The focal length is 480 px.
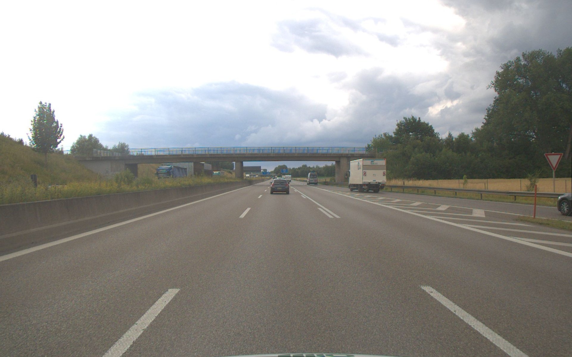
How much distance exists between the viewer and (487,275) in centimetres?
764

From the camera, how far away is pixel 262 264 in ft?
28.1

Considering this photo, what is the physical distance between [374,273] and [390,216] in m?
11.6

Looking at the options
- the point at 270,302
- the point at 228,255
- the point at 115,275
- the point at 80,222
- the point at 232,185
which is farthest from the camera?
the point at 232,185

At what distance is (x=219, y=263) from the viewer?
861 cm

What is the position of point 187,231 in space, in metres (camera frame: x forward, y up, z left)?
(13.91, -1.54, 2.98)

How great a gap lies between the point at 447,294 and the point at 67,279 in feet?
18.2

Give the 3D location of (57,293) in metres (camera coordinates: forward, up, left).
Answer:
(6.38, -1.50, 3.09)

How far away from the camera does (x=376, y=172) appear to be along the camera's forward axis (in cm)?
4993

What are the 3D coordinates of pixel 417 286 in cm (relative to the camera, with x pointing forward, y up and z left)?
(689, -151, -182)

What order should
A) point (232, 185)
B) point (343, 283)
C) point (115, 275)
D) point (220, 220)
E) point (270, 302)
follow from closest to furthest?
point (270, 302)
point (343, 283)
point (115, 275)
point (220, 220)
point (232, 185)

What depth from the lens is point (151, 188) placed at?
24006 millimetres

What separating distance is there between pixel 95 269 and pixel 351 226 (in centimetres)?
889

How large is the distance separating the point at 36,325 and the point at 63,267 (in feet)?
11.3

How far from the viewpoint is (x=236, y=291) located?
21.4 feet

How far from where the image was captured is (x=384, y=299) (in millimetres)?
6161

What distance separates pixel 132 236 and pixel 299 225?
535 cm

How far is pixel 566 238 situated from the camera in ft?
40.5

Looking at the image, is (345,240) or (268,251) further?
(345,240)

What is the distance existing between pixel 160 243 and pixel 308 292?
232 inches

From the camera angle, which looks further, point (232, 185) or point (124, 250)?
point (232, 185)

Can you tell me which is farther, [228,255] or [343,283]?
[228,255]

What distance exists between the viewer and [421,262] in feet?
28.9
